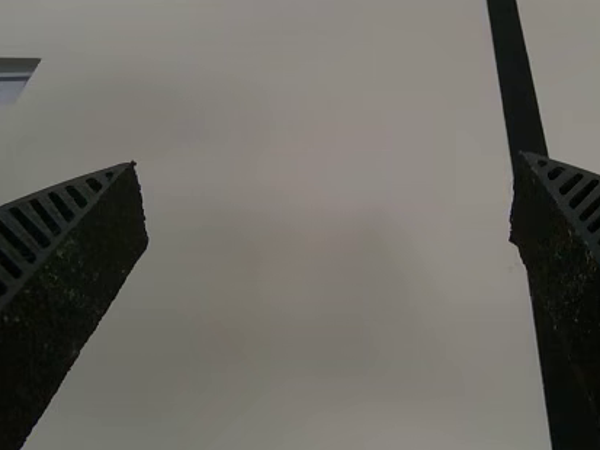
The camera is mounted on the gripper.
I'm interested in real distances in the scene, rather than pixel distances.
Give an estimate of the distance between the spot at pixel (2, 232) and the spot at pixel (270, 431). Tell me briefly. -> Just about 20.4 centimeters.
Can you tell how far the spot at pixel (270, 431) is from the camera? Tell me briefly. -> Approximately 27.7 centimeters.
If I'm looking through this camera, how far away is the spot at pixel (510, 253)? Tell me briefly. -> 31.6 centimeters.
